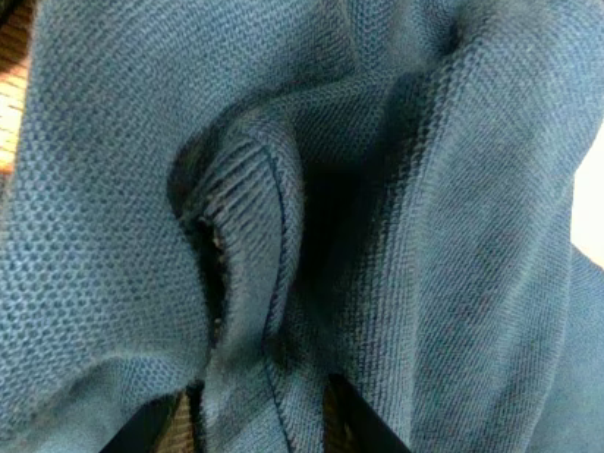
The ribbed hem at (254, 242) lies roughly 3.3 cm from the fingertips.
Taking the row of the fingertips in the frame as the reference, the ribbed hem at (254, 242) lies above it.
